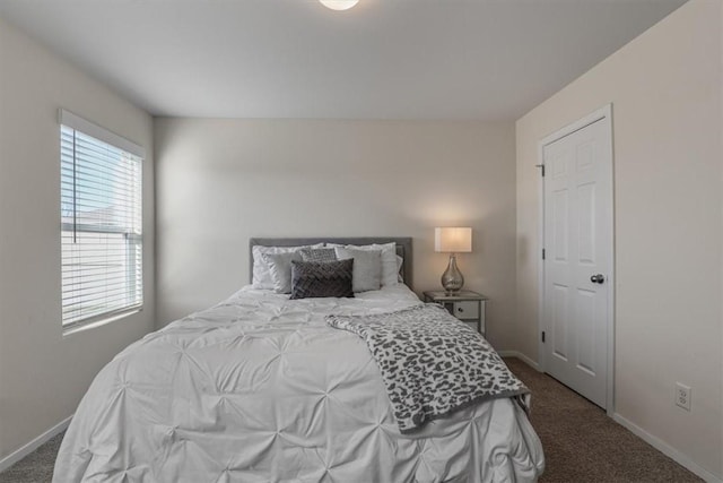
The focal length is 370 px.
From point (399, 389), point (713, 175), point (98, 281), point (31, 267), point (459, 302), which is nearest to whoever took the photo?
point (399, 389)

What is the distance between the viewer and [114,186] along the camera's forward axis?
312 centimetres

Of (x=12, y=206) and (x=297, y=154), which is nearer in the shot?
(x=12, y=206)

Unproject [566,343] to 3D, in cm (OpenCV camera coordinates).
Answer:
(167, 83, 305)

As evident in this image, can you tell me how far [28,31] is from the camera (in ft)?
7.21

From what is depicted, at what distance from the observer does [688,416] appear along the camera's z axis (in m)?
1.97

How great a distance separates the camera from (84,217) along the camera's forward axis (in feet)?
8.95

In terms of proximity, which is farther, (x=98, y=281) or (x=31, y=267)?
(x=98, y=281)

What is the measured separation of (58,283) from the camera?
244 centimetres

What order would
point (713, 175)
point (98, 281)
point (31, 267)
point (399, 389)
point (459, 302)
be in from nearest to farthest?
point (399, 389) → point (713, 175) → point (31, 267) → point (98, 281) → point (459, 302)

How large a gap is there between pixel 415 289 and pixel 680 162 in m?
2.36

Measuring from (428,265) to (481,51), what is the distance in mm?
2053

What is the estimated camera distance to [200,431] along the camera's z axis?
149 centimetres

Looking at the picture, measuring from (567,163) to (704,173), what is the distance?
117 cm

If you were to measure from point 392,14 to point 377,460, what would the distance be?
2.17m

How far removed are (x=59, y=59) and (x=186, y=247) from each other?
5.90 feet

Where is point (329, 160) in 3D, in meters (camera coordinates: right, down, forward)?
(-0.33, -0.83, 3.81)

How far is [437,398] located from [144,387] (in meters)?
1.19

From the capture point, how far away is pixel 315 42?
7.61 ft

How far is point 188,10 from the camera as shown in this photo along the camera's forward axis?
6.55 ft

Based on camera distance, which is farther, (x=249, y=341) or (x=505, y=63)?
(x=505, y=63)

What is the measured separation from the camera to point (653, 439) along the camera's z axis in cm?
217

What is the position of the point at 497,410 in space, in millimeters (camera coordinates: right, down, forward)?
(545, 674, 1496)
